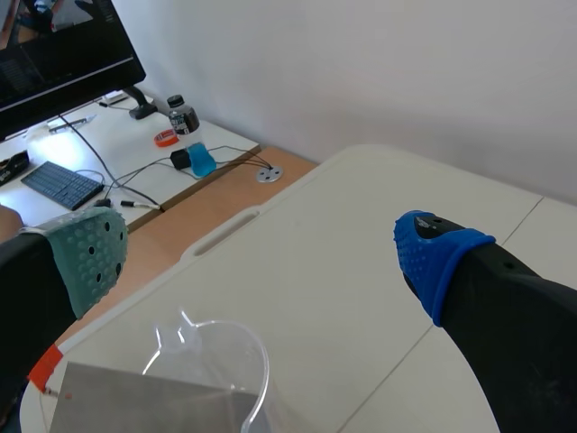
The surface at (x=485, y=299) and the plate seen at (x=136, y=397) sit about 9.6 inches from each other.
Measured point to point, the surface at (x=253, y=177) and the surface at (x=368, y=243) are 23.5 inches apart.
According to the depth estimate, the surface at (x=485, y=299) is 3.2 inches from the camera.
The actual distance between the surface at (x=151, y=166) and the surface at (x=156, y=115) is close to 16.8 inches.
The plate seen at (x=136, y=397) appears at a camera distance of 9.4 inches.
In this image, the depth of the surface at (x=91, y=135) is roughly 55.3 inches.
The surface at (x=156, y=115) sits 56.3 inches from the camera.
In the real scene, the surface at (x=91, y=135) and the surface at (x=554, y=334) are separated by 64.2 inches, point to point.
